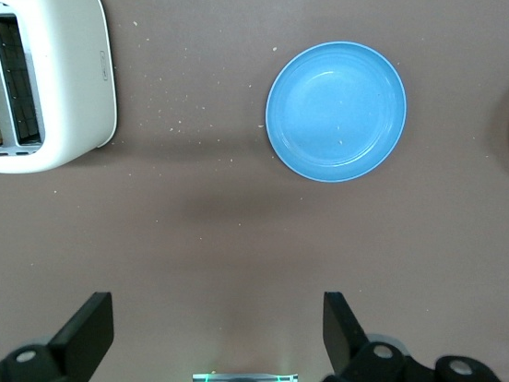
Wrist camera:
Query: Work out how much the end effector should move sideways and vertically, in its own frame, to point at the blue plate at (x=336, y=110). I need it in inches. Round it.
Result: 6in to the right, 4in up
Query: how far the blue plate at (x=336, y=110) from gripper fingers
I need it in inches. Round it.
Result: 16in
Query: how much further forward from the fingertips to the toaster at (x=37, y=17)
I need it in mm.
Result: 195mm
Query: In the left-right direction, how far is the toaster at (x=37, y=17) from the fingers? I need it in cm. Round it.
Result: 19cm to the left
